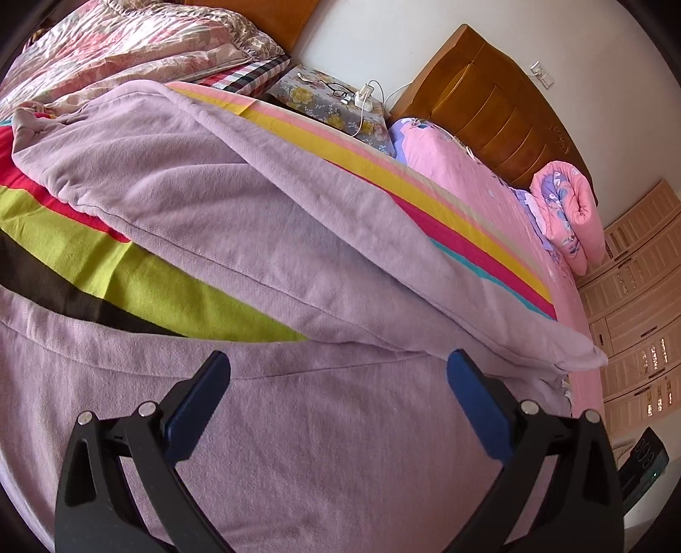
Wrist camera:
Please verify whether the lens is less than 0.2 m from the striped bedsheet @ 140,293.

yes

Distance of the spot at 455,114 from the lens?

The camera depth at the spot at 455,114 is 1.032 m.

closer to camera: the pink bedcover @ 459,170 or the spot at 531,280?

The pink bedcover @ 459,170 and the spot at 531,280 differ in depth, and the closer of them is the spot at 531,280.

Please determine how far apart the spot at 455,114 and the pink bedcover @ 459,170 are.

distance from the spot at 455,114 to the pink bedcover @ 459,170 is roughly 0.473 m

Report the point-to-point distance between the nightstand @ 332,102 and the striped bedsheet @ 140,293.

From the nightstand @ 332,102 to the striped bedsheet @ 140,293 it is 1.038 m.

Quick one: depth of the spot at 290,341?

The spot at 290,341 lies at roughly 0.153 m from the camera.

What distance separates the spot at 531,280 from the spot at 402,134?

The 3D distance between the spot at 531,280 and the spot at 402,134 comes to 0.854 m.

